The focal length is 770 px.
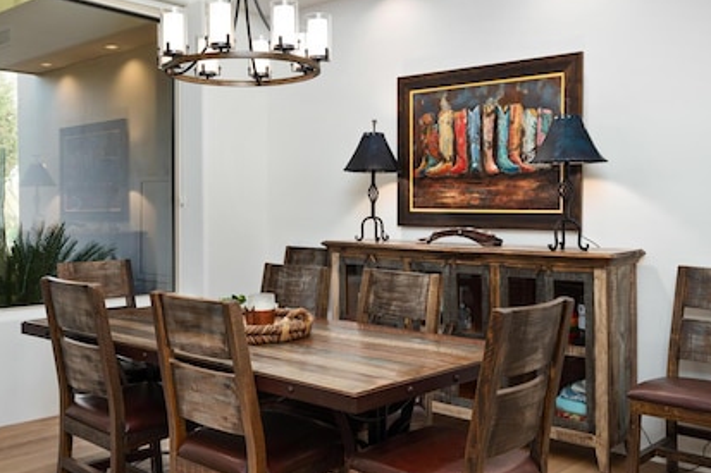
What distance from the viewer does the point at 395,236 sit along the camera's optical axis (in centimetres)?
506

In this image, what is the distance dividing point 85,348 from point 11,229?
2.16 m

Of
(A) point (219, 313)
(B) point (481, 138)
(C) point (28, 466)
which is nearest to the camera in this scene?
(A) point (219, 313)

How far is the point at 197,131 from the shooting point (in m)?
5.48

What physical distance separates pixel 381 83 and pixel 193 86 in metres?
1.37

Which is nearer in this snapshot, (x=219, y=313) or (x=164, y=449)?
(x=219, y=313)

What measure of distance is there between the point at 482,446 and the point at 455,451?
31 cm

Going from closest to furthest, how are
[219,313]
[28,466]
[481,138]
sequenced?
1. [219,313]
2. [28,466]
3. [481,138]

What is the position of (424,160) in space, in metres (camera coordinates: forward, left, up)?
(4.86, -0.43, 0.48)

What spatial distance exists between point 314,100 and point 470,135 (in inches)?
54.2

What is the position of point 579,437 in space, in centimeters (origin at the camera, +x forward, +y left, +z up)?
(389, -108, -98)

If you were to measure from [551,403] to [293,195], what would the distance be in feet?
11.6

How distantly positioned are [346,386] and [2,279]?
3.22 metres

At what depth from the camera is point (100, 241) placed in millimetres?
5152

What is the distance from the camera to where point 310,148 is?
18.3 feet

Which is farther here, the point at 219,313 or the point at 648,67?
the point at 648,67

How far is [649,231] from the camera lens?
404cm

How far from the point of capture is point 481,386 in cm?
212

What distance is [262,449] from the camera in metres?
2.37

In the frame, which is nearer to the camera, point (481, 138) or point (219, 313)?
point (219, 313)

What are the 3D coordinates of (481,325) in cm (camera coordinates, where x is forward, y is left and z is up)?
(417, -66, -47)

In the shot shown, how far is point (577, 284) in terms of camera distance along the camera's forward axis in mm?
3854

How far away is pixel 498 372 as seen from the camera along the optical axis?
2.12 m
